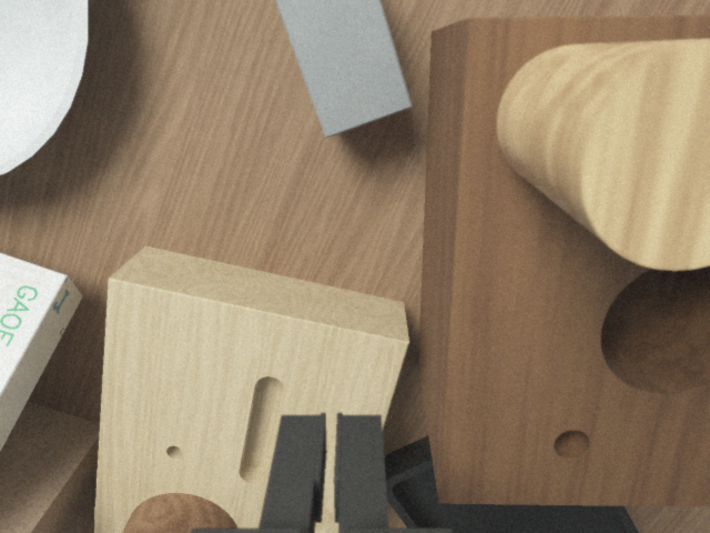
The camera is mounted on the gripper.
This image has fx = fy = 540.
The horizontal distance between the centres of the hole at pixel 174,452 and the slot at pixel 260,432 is 3.7 cm.
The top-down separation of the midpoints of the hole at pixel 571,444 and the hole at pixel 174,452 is 14.4 cm.
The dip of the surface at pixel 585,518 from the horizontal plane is 0 deg.
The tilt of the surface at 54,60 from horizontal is 37 deg.
